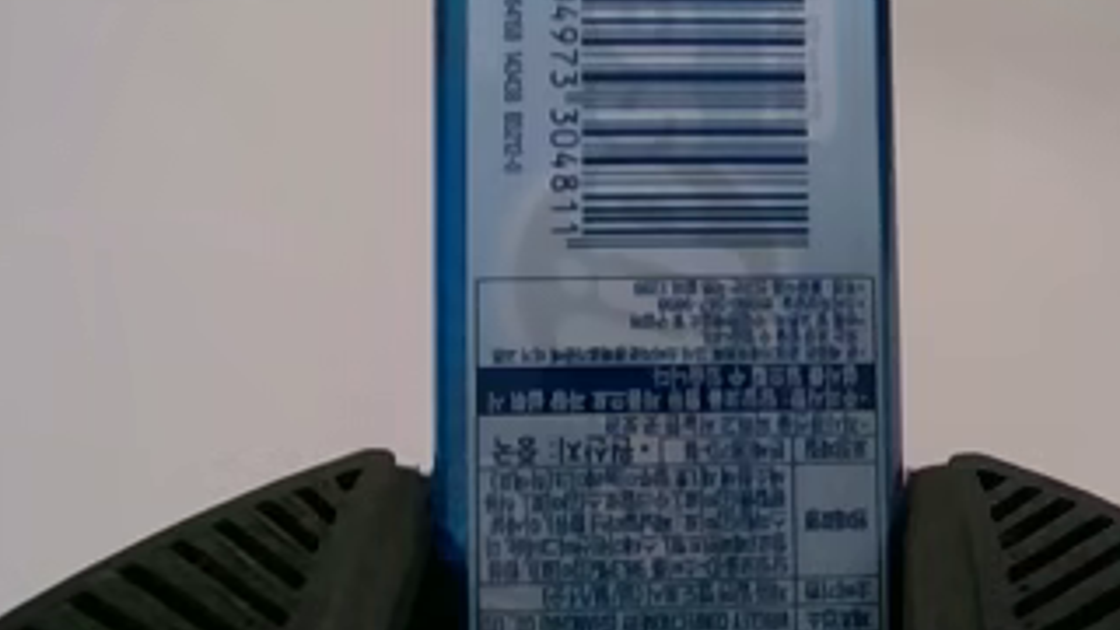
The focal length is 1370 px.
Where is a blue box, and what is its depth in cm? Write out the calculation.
Location: (673, 306)
Opposite edges: (435, 309), (894, 309)
Apparent span = 894 - 435 = 459 px
Actual span: about 3.9 cm
Distance = focal length * actual span / apparent span = 1370 * 3.9 / 459 = 11.6 cm
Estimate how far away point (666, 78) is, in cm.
11.7
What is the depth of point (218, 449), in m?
0.281
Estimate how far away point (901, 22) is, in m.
0.317
